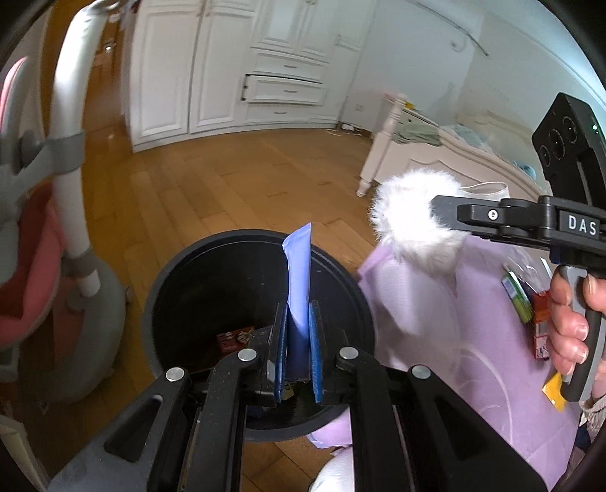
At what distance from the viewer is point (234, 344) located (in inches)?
18.12

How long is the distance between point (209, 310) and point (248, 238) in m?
0.150

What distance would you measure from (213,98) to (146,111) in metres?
0.516

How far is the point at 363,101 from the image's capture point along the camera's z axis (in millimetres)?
2269

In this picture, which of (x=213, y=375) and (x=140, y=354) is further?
(x=140, y=354)

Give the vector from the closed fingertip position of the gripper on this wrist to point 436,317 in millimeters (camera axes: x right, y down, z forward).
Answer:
(116, 19, 35)

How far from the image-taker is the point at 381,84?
2076mm

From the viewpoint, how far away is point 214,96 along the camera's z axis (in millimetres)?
1371

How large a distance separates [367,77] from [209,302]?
2845 mm

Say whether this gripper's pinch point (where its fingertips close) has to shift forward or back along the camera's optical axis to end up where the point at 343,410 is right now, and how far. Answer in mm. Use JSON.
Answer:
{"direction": "forward", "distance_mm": 59}

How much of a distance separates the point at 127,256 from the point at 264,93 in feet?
5.326

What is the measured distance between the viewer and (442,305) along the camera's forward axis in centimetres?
17.3

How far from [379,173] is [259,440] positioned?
1388 mm

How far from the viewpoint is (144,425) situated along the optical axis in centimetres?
4.4

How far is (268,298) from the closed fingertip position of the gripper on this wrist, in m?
0.313

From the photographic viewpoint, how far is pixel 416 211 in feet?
0.375

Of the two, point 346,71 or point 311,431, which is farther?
point 346,71

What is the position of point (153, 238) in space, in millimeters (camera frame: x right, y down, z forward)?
(-590, -59, 823)

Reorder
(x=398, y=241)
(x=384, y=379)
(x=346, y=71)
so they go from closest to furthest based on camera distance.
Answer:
(x=384, y=379) < (x=398, y=241) < (x=346, y=71)

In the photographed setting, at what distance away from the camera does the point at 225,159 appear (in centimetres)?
137.2

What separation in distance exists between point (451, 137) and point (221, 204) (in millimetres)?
1180

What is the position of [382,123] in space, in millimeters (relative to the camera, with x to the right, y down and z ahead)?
(1024, -1566, 2381)

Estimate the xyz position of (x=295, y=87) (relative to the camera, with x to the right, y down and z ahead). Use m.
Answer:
(-0.024, -1.476, 1.718)

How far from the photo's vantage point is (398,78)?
1982 mm

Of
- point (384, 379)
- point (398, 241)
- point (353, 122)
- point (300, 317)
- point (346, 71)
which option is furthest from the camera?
point (353, 122)

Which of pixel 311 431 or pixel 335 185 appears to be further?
pixel 335 185

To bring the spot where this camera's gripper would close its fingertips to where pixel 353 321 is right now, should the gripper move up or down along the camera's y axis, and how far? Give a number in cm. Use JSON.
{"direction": "down", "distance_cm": 5.4}
